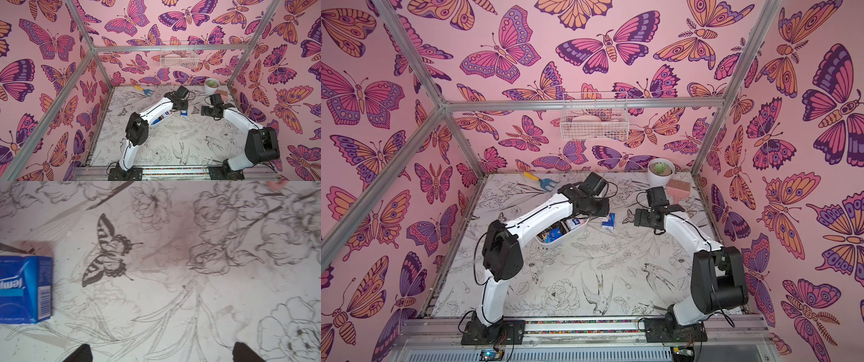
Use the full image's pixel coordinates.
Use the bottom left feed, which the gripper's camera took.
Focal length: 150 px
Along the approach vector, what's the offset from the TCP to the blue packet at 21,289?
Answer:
Approx. 0.077 m.
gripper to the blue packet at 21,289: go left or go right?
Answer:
Confirmed: left.
